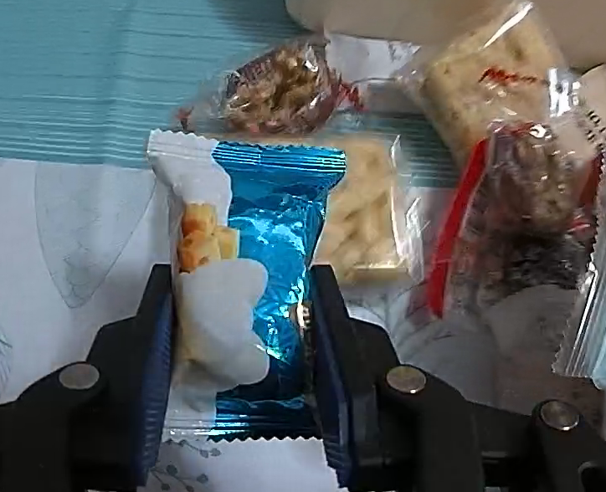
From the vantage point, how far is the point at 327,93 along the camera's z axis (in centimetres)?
23.8

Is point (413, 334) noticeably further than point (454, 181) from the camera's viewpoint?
No

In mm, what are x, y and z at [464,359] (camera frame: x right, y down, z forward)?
(73, 53, 224)

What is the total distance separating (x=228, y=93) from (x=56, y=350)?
14.3cm

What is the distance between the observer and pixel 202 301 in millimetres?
106

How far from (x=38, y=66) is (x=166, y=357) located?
227 mm

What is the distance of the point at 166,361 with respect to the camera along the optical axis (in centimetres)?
10.1

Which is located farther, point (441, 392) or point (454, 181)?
point (454, 181)

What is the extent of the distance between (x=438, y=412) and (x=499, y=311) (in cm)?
15.7

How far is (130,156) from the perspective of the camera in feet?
0.79

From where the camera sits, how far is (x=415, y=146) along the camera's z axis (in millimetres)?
260

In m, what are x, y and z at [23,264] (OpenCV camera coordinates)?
(-0.126, 0.013, 0.211)

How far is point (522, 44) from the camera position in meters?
0.23

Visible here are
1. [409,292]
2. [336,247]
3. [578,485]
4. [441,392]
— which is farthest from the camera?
[409,292]

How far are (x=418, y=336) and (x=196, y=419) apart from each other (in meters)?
0.14

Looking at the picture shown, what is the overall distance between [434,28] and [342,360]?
23.5 centimetres

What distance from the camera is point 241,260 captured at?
111 millimetres

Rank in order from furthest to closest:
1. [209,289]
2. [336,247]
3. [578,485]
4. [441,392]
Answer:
[336,247]
[209,289]
[441,392]
[578,485]

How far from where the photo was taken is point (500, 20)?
22.9 cm

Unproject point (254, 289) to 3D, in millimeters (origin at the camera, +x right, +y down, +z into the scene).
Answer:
(-10, 9, 109)

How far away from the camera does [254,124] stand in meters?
0.23

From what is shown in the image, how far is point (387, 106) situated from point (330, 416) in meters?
0.20

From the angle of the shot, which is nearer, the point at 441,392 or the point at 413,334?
the point at 441,392
